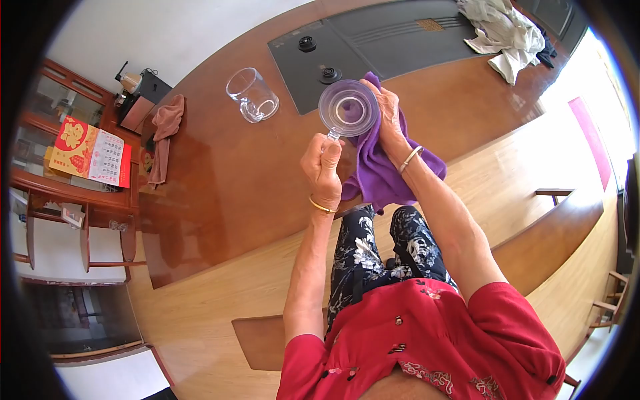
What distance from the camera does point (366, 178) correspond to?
13.22 inches

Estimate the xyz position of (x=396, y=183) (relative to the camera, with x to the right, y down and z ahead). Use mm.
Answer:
(120, -36, 336)

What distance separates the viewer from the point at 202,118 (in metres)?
0.538

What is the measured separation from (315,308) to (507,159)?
4.137ft

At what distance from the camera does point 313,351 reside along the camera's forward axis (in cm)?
25.2

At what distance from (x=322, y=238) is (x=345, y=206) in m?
0.085

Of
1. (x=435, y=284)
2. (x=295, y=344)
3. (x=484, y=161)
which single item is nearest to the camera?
(x=295, y=344)

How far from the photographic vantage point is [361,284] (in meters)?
0.482

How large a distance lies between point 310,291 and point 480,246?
0.280m

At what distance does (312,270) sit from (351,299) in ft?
0.616

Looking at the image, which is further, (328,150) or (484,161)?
(484,161)

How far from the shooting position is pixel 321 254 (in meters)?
0.344

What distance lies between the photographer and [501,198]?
0.823m

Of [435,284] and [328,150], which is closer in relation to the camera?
[328,150]

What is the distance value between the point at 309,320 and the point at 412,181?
0.284 metres

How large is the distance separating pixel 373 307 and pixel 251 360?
2.075 feet

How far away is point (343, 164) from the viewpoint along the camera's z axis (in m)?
0.450

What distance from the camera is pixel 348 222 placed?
61.9cm

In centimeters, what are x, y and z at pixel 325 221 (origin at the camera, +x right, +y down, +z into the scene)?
(-0.1, 2.8, 33.1)

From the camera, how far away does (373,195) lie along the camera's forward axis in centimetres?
33.9

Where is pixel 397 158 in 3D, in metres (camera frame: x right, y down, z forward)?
(0.116, -0.074, 0.315)

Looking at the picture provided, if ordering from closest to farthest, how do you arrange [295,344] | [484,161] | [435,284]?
1. [295,344]
2. [435,284]
3. [484,161]
